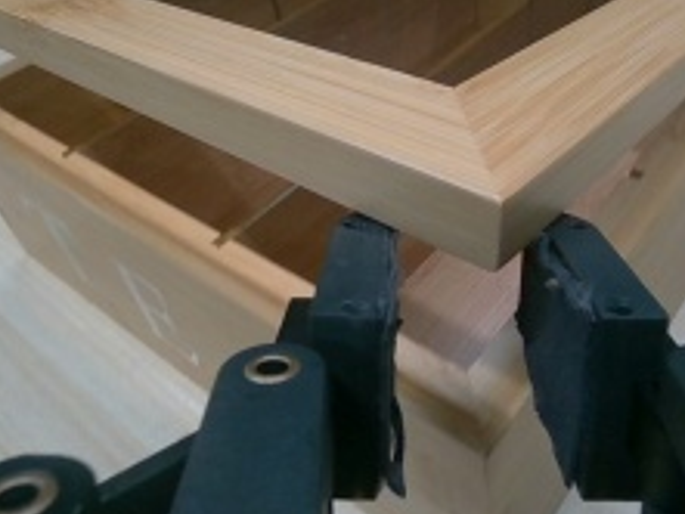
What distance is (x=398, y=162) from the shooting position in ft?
0.279

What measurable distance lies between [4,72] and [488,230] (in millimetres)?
227

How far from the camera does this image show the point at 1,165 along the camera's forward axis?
0.225m

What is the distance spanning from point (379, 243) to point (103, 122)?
0.220 m

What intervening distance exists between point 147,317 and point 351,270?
0.497ft

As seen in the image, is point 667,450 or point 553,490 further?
point 553,490

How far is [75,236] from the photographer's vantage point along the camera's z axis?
0.215 m

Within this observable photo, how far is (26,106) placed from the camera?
256mm

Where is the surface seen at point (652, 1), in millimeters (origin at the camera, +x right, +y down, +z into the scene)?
(73, -61, 150)

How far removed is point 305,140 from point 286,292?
0.167 ft

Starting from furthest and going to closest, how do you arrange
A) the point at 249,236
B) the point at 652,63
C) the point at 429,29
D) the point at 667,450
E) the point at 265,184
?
the point at 429,29 → the point at 265,184 → the point at 249,236 → the point at 652,63 → the point at 667,450

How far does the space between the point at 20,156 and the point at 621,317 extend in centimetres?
19.0

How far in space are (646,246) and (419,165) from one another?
78 mm

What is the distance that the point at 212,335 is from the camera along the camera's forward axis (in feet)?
0.589

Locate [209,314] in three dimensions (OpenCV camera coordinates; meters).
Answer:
(-0.032, 0.014, 0.169)

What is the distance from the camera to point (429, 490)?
0.141 metres

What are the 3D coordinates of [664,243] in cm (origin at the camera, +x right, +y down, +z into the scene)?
(7.9, -0.3, 15.9)

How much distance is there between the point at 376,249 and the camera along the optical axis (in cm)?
8.7

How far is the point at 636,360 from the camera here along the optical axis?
70 mm

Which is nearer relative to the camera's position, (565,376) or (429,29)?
(565,376)

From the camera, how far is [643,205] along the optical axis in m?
0.141

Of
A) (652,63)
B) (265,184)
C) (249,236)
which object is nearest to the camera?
(652,63)

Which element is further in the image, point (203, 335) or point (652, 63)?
point (203, 335)
